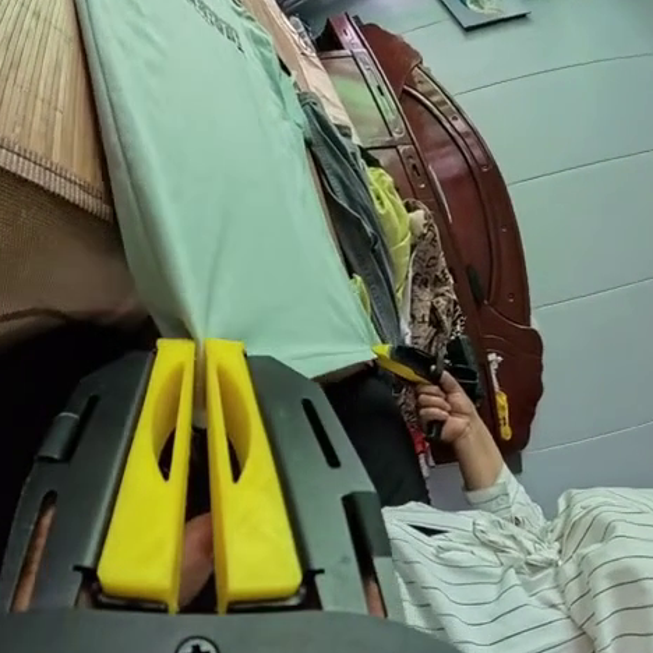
the spot at pixel (477, 282) depth value:
182cm
the spot at pixel (412, 89) camera distance:
209cm
the spot at pixel (448, 500) observed depth:
173cm
farthest of the spot at pixel (535, 489) and the spot at pixel (254, 486):
the spot at pixel (535, 489)
depth to the spot at pixel (482, 235):
186cm
range the spot at pixel (254, 486) to the spot at pixel (448, 500):
192cm
the spot at pixel (482, 235) → the spot at pixel (535, 489) length:
119cm
the spot at pixel (493, 579) distance to camera:
37cm
